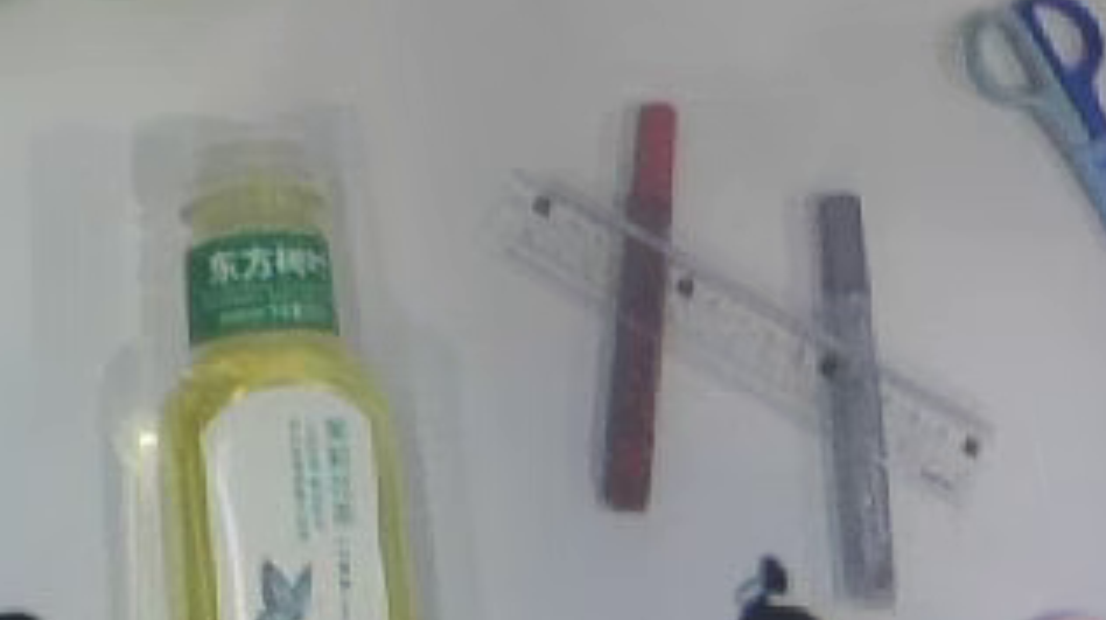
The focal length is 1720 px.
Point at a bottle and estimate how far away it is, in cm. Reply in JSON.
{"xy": [285, 527], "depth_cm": 42.6}
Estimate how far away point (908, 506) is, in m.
0.526
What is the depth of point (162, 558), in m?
0.479
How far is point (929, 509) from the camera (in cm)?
52.7
